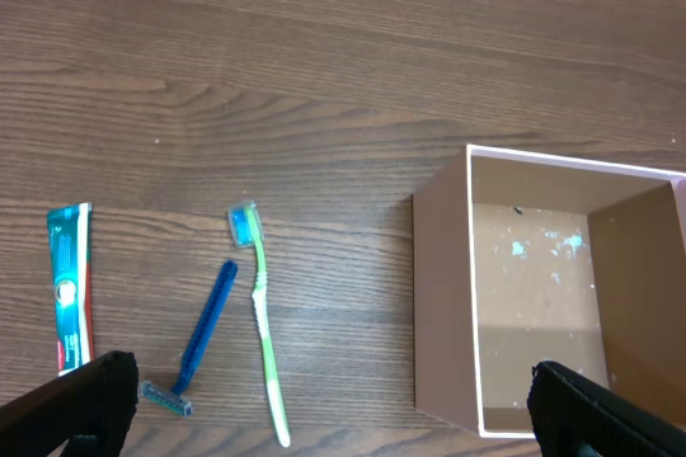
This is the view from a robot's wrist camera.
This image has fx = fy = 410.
Does the TCP fall short of the toothbrush at x=244, y=216 after 500mm along its heading? Return a boolean.
False
Check whether the toothpaste tube at x=69, y=220 lies right of the TCP. Return a boolean.
False
State the lateral offset of the toothbrush at x=244, y=216 with respect to the gripper tips. (Unit: mm) Reply in plain English.
From here, 70mm to the left.
How much more must the gripper move forward for its fingers to be level with the toothpaste tube at x=69, y=220? (Unit: mm) Reply in plain English.
210mm or so.
